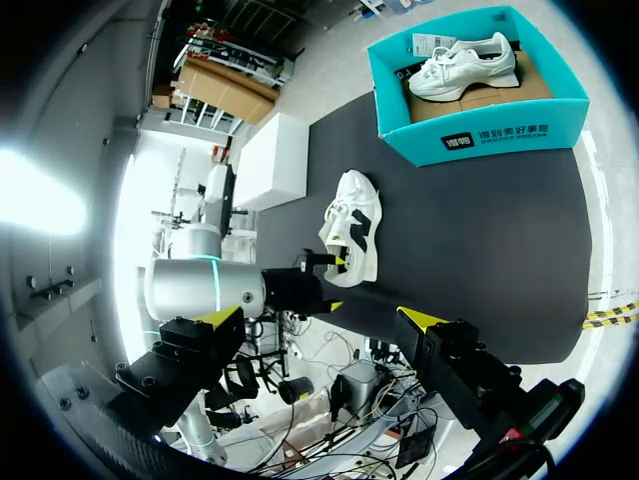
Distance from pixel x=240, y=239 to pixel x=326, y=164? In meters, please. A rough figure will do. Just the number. 3.1
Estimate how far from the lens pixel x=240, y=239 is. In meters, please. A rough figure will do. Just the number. 3.4
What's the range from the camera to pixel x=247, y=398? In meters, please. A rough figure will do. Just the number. 1.7
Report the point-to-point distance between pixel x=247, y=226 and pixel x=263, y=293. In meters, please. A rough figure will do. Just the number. 2.6
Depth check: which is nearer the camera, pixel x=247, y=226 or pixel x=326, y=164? pixel x=326, y=164
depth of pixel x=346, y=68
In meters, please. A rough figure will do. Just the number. 1.7
